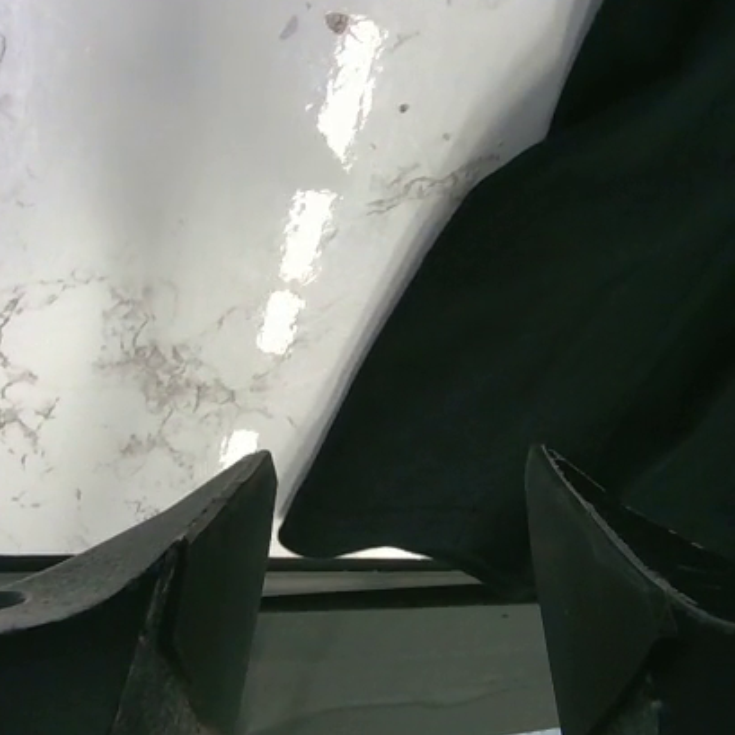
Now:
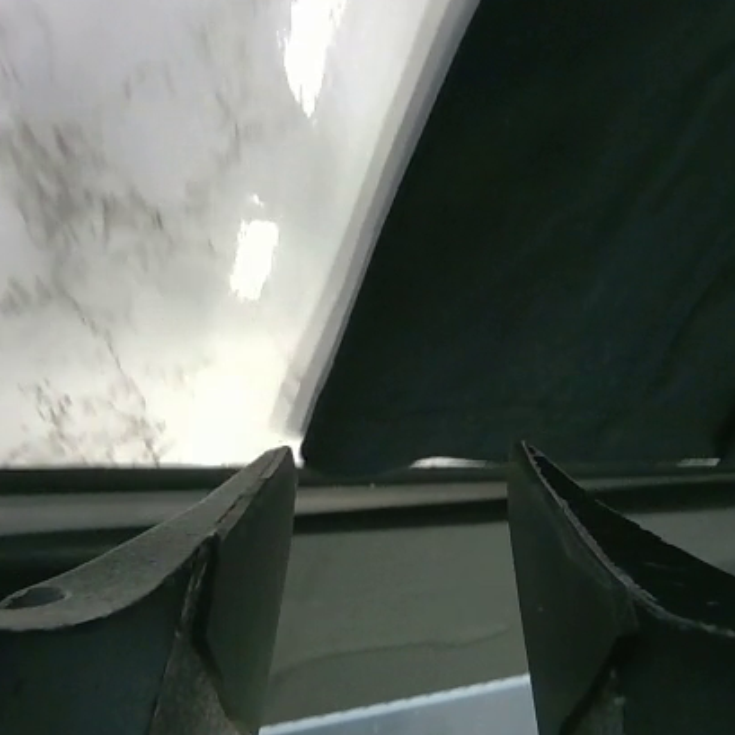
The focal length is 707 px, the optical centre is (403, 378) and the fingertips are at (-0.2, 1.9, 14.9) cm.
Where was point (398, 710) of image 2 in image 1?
out of view
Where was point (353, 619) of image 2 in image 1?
[353, 679]
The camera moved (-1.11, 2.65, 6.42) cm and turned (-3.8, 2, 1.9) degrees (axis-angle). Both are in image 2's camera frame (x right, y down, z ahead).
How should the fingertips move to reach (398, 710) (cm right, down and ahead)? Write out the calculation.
Same point in image 1: out of view, so can't triangulate
Depth by eye ≈ 33.0 cm
Right of the camera ≈ -0.3 cm
Down from the camera ≈ 15.7 cm
Offset = (right, down, depth) − fingertips = (-0.3, 15.7, 33.0) − (-0.2, 1.9, 14.9) = (-0.1, 13.8, 18.1) cm
Between the fingers? no
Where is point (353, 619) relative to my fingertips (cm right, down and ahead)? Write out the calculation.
Same point in image 1: (353, 679)
Lens distortion: small
Corrected for the turn = (353, 679) rotated by (3.8, -2, -1.9) degrees = (339, 628)
Shift in x = 339 − 353 = -14 px
Pixels from centre = 339 − 403 = -64 px
Depth = (focal length × move right − pixels from centre × move ahead) / shift = (707 × (-1.11) − (-64) × 6.42) / (-14) = (-784.77 − (-410.88)) / (-14) = -373.89 / (-14) = 26.7 cm
Right of the camera = (x − centre x) × depth / focal length = (353 − 403) × 26.7 / 707 = -1.9 cm
Down from the camera = (y − centre y) × depth / focal length = (619 − 378) × 26.7 / 707 = 9.1 cm
Offset = (right, down, depth) − fingertips = (-1.9, 9.1, 26.7) − (-0.2, 1.9, 14.9) = (-1.7, 7.2, 11.8) cm
Between the fingers? no
